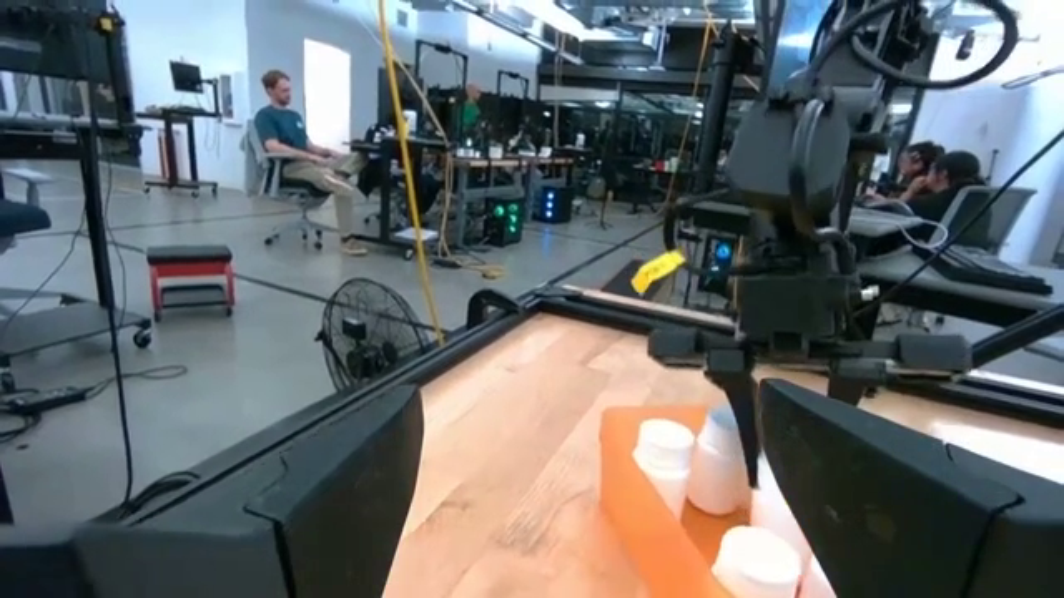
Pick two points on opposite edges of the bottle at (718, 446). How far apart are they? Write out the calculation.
Physical size ~ 7.6 cm
Edges: (718, 406), (718, 514)
Size in the image = 514 - 406 = 108 px
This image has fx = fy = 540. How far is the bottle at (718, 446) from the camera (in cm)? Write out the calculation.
Depth = focal length * physical size / size in the image = 540 * 7.6 / 108 = 38.0 cm
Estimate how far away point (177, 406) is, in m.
2.041
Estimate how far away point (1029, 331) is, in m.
0.594
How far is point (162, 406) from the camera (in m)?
2.031
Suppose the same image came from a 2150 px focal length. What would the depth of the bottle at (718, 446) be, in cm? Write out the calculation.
Depth = focal length * physical size / size in the image = 2150 * 7.6 / 108 = 151.3 cm
